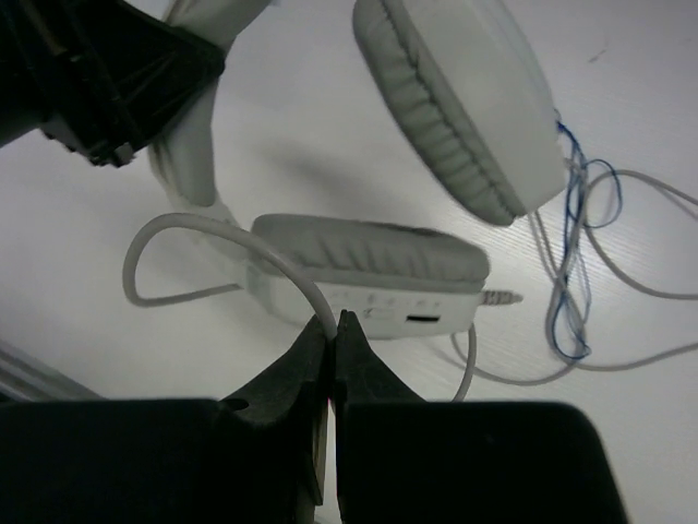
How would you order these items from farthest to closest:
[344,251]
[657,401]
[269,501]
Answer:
[657,401] → [344,251] → [269,501]

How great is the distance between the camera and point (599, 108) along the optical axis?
40.2cm

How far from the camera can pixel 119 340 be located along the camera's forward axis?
451mm

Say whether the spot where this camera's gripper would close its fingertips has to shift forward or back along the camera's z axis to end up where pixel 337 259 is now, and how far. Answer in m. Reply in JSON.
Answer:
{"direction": "forward", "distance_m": 0.033}

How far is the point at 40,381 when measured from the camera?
46.0cm

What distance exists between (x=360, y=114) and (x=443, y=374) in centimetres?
26.8

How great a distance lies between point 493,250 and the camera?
1.329 ft

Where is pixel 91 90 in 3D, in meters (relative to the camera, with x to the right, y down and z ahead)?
(-0.109, -0.073, 0.179)

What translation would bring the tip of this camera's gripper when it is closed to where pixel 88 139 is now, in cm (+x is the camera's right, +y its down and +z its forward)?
(-10.7, -7.3, 3.3)

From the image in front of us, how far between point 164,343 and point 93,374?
88 millimetres

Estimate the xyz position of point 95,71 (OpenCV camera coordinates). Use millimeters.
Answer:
(-106, -81, 177)

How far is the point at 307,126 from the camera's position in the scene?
0.440 metres

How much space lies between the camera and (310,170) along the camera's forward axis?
43.6 centimetres

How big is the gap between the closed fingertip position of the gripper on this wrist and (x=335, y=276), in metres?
0.035

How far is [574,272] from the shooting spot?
1.291 feet

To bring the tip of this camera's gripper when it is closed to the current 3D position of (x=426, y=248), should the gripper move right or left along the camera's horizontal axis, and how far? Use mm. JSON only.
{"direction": "right", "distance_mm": 38}

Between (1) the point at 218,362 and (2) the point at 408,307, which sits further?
(1) the point at 218,362

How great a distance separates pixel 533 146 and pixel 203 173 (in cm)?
17.8

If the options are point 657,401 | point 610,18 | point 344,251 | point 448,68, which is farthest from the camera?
point 610,18

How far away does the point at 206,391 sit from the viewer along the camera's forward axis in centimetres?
43.4

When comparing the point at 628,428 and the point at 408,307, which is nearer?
the point at 408,307

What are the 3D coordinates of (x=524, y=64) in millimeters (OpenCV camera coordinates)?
(61, -70, 150)

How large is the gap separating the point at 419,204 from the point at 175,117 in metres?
0.249

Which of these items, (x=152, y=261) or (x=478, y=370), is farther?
(x=152, y=261)

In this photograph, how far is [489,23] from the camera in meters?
0.144

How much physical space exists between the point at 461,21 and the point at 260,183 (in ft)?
1.070

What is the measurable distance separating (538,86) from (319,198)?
0.968ft
